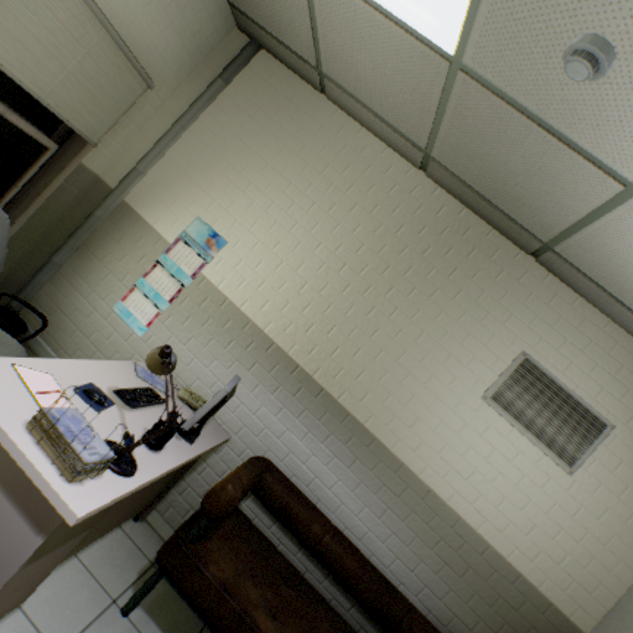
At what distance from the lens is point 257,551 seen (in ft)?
10.2

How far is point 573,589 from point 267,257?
120 inches

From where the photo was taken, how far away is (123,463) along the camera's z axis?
200 centimetres

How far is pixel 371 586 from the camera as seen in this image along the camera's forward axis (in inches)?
123

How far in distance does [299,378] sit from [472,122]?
202 cm

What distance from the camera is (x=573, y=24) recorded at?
1.66 meters

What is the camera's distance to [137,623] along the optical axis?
2.63m

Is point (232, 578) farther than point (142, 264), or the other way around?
point (142, 264)

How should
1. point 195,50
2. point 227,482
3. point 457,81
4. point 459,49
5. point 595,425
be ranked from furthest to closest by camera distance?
1. point 195,50
2. point 595,425
3. point 227,482
4. point 457,81
5. point 459,49

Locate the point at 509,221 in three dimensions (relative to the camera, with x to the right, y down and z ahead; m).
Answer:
(1.29, -0.64, 3.20)

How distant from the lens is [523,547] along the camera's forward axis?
3214 mm

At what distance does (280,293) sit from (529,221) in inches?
69.3

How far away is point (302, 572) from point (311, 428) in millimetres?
975

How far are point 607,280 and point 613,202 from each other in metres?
0.76

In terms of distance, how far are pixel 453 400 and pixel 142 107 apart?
3273 mm

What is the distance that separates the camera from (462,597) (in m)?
3.22

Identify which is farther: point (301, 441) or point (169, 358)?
point (301, 441)

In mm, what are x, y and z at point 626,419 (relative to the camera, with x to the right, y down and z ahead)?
(2057, 683, 3239)

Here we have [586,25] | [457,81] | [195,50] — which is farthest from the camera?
[195,50]

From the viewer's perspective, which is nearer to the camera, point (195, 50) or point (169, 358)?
point (169, 358)

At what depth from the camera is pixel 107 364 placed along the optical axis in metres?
2.80

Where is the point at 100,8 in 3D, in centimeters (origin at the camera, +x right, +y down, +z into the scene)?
(-134, -191, 279)

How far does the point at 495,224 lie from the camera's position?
11.1ft
